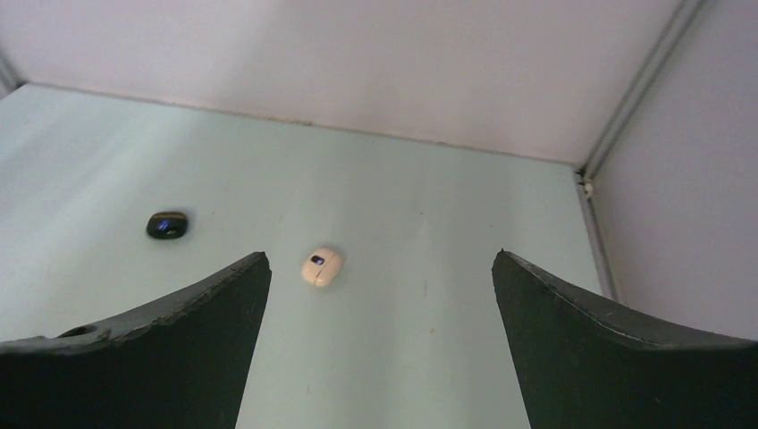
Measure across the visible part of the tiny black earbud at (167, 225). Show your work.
Real size ~ 5.4 cm
Endpoints: (147, 225), (187, 225)
Size in pixels = 187 - 147 = 40 px
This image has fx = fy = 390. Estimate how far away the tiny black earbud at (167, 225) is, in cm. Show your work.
Distance from the camera = focal length * real size / size in pixels = 390 * 5.4 / 40 = 52.6 cm
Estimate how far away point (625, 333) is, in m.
0.07
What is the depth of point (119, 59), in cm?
72.5
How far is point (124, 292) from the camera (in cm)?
48.5
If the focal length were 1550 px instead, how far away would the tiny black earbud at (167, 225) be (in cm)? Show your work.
Distance from the camera = focal length * real size / size in pixels = 1550 * 5.4 / 40 = 209.2 cm
